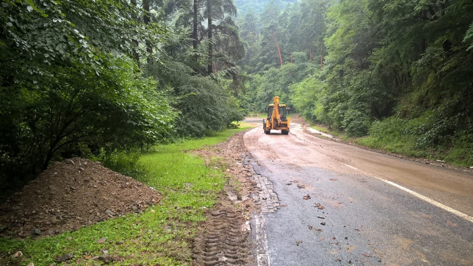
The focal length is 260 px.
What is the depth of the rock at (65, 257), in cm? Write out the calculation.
Opposite edges: (55, 260), (73, 255)
Physical size ≈ 22.6 cm
Size in pixels = √((73 − 55)² + (260 − 255)²) = 19 px
Depth = focal length × physical size / size in pixels = 260 × 22.6 / 19 = 309.3 cm
